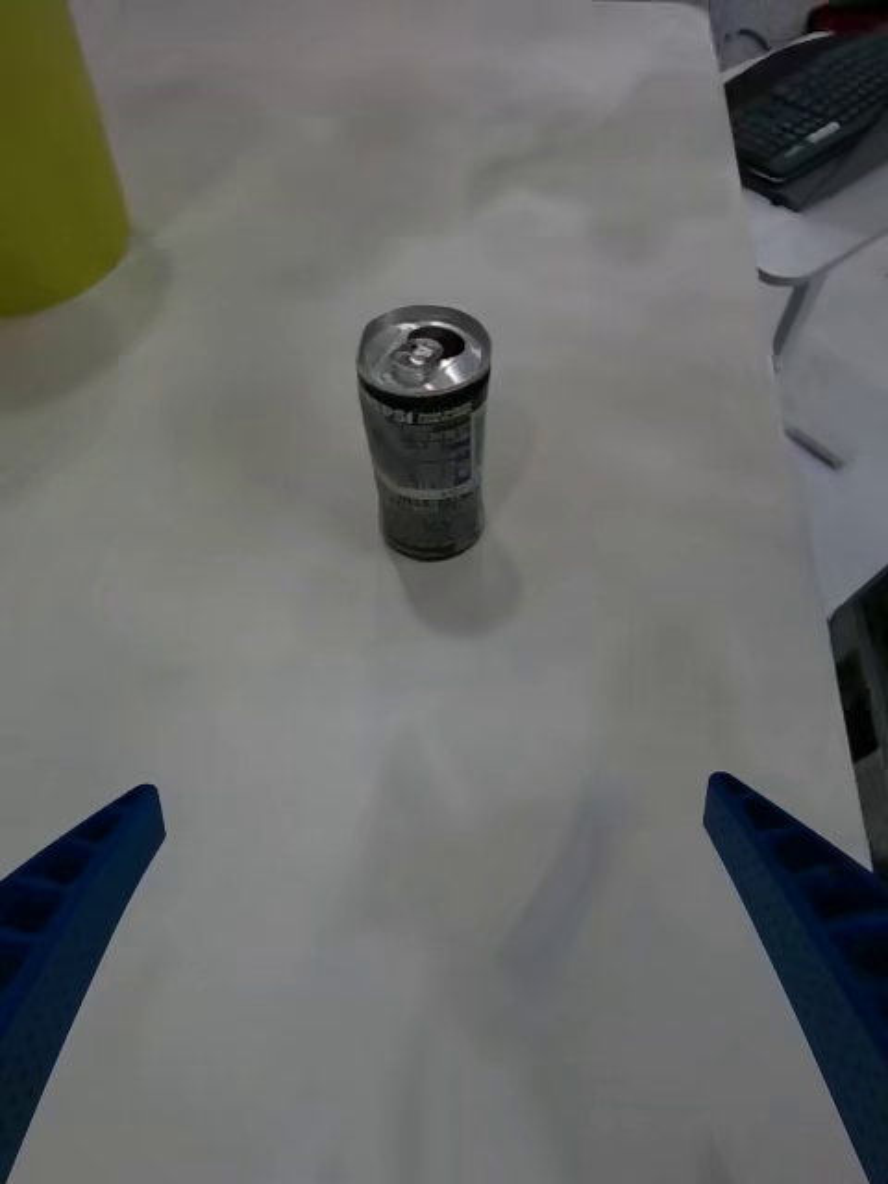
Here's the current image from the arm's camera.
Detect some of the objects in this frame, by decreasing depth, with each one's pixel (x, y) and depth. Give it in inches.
1. black keyboard: [783, 132], 34.9 in
2. yellow-green cylindrical container: [63, 213], 17.5 in
3. black soda can: [424, 370], 10.5 in

